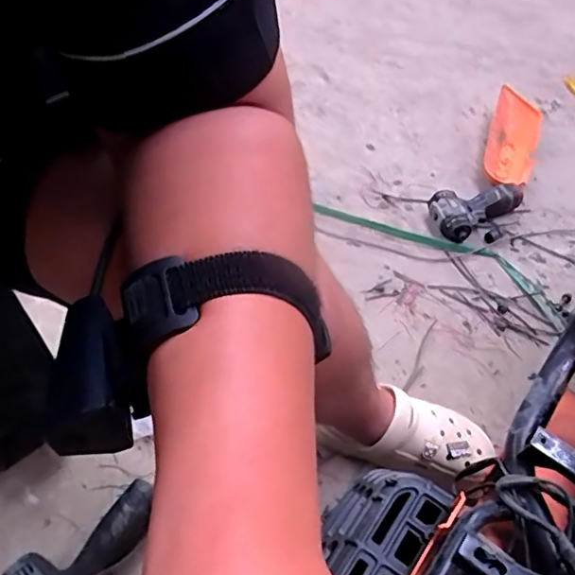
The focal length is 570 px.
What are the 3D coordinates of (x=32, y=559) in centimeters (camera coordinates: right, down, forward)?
(-29.5, 31.6, 66.0)

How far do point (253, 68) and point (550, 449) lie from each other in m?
0.405

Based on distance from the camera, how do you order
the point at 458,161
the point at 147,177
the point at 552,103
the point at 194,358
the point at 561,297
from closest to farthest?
the point at 194,358
the point at 147,177
the point at 561,297
the point at 458,161
the point at 552,103

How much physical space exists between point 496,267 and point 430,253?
0.130 metres

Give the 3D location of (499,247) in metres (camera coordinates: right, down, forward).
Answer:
(0.423, -0.080, 1.101)

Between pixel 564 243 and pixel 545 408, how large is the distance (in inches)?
26.04

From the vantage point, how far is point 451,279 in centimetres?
103.0

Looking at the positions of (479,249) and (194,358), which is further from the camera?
(479,249)

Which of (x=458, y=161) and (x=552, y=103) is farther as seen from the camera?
(x=552, y=103)

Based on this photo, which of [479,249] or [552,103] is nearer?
[479,249]

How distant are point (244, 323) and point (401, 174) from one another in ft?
3.589

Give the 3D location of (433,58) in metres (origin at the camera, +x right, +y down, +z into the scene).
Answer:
(0.407, -0.628, 1.594)

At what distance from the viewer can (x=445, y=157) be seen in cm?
129.4

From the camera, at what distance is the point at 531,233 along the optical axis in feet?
3.702

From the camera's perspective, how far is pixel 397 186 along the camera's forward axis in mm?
1197

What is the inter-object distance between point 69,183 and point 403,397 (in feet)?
1.800

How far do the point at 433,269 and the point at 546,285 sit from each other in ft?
0.705

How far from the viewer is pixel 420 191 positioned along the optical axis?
1.175 meters

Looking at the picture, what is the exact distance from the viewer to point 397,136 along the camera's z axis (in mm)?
1310

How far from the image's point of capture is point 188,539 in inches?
6.38

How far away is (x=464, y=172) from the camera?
1.233 metres

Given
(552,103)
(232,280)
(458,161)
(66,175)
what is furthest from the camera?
(552,103)

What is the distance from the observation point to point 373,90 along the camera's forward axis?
4.910 ft
